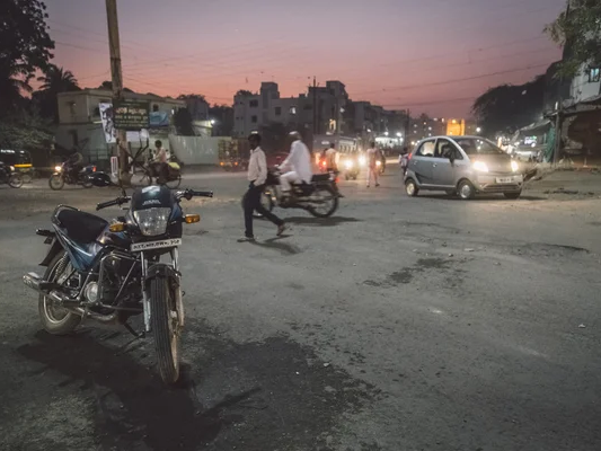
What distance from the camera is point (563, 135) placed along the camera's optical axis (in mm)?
30419

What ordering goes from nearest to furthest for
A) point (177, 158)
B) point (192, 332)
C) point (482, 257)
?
point (192, 332), point (482, 257), point (177, 158)

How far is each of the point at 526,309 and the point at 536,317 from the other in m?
0.22

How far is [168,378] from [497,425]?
2070mm

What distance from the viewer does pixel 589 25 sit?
1843cm

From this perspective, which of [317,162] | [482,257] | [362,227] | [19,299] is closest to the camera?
[19,299]

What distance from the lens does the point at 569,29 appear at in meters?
18.9

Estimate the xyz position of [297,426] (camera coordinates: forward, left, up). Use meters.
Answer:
(2.81, 0.02, -1.17)

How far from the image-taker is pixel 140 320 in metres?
4.58

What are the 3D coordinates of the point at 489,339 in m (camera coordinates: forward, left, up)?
(4.09, -1.59, -0.96)

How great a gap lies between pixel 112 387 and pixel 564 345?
11.5ft

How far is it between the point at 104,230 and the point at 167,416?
5.95 feet

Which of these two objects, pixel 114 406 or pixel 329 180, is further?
pixel 329 180

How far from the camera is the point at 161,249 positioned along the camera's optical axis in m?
3.65

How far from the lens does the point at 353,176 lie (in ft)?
81.9

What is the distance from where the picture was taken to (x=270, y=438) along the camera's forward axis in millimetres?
2696

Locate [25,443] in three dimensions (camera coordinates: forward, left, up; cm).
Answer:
(266, 153, -121)

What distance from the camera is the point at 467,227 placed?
368 inches

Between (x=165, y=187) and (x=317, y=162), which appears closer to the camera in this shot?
(x=165, y=187)

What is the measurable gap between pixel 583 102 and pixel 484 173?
19566 millimetres

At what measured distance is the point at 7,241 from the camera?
8.33m

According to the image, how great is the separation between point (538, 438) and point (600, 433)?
359mm
